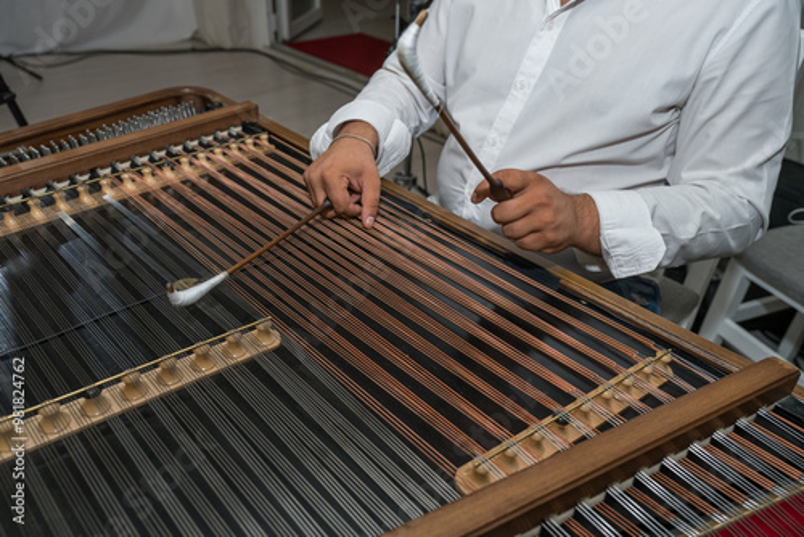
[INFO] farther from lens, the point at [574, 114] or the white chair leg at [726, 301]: white chair leg at [726, 301]
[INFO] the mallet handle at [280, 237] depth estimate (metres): 1.1
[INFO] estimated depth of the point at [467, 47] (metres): 1.3
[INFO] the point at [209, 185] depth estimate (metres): 1.2
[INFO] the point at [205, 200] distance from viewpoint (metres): 1.2
